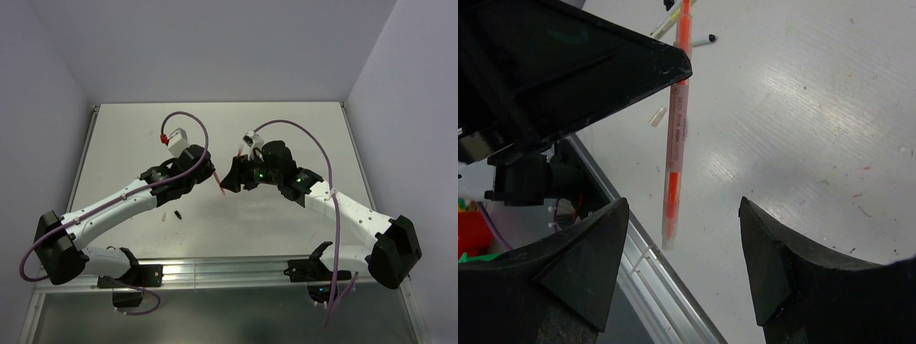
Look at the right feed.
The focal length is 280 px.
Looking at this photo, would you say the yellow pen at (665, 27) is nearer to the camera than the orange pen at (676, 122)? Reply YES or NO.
NO
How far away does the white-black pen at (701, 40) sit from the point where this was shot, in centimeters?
Looks like 38.5 centimeters.
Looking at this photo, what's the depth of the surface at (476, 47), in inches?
Roughly 4.0 inches from the viewpoint.
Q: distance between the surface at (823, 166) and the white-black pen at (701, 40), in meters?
I get 0.235 meters.
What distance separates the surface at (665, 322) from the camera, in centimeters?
38.5 centimeters, roughly.
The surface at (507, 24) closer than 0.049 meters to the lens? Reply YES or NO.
NO
